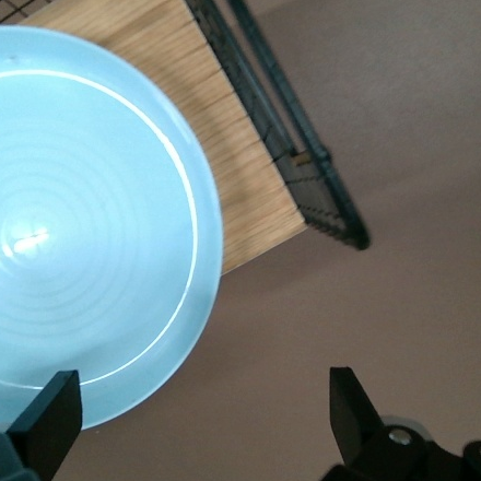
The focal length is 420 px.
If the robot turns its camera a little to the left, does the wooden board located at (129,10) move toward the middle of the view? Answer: yes
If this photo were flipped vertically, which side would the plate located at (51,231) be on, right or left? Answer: left
